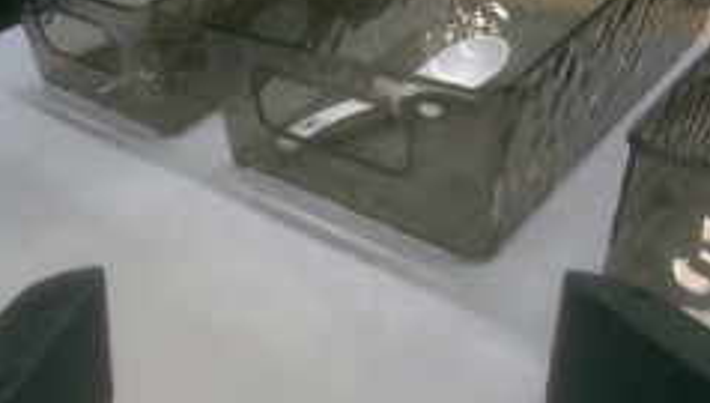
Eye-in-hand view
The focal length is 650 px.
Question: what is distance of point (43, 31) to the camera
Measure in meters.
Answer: 0.400 m

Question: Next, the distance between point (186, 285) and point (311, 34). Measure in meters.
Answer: 0.166 m

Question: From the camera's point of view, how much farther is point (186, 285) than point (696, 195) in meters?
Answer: 0.081 m

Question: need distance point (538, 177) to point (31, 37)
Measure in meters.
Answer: 0.334 m

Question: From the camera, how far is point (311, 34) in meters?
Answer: 0.367 m

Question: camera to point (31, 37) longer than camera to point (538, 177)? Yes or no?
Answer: yes

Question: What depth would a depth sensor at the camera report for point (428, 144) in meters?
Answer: 0.250 m

